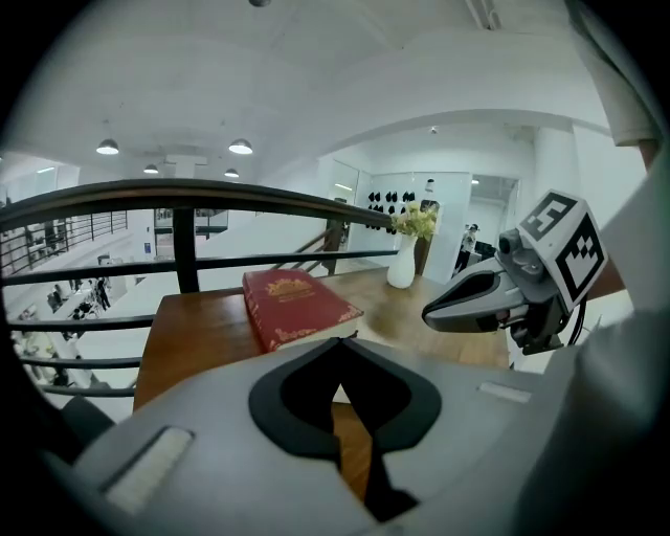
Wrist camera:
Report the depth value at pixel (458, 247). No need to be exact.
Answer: about 268 cm
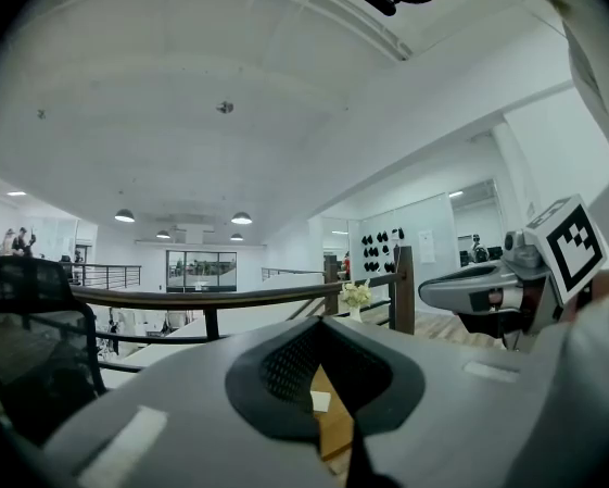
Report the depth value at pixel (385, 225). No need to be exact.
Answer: about 385 cm
